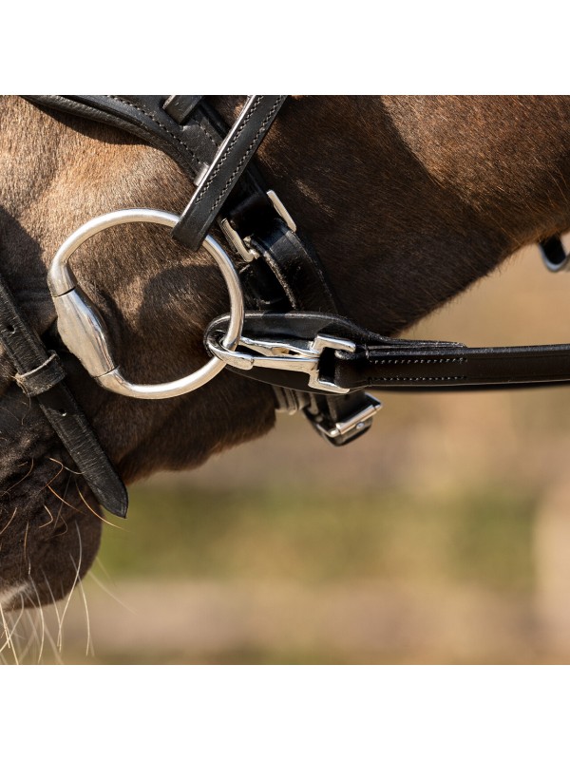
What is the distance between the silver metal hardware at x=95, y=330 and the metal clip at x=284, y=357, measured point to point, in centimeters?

7.8

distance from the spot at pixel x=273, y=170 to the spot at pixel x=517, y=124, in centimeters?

10.4

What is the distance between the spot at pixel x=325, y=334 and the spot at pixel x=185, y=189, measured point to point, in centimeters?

8.3

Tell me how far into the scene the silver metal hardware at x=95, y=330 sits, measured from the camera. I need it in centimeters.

46.9

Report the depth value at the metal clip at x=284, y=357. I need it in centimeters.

47.4

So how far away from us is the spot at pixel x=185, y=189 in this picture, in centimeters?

46.9

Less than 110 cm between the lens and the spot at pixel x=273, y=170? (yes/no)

Yes.

